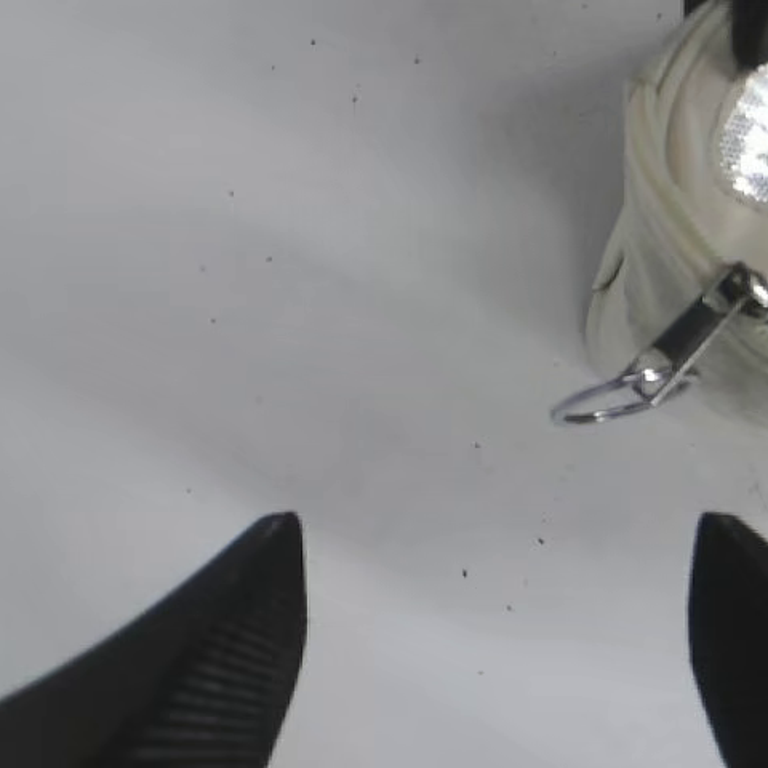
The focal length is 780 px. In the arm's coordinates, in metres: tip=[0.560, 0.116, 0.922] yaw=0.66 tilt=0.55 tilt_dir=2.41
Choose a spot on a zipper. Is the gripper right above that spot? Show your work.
Zipper: pixel (669, 360)
Spot straight below the gripper: (537, 538)
Gap right in the picture ≈ 0.030 m
Gap up in the picture ≈ 0.037 m
Picture right, in the arm's axes = (cos(yaw), sin(yaw)) = (cos(0.66), sin(0.66)) = (0.790, 0.613)
Picture up, in the arm's axes = (-sin(yaw), cos(yaw)) = (-0.613, 0.790)
Move = gap right * picture right + gap up * picture up = 0.030 * (0.790, 0.613) + 0.037 * (-0.613, 0.790) = (0.001, 0.048) m
Goal = tip + move = (0.560, 0.116) + (0.001, 0.048) = (0.561, 0.164) m
Length of the move = sqrt(0.001^2 + 0.048^2) = 0.048 m
Lined up (within 0.02 m)? 0.048 >= 0.02, so no
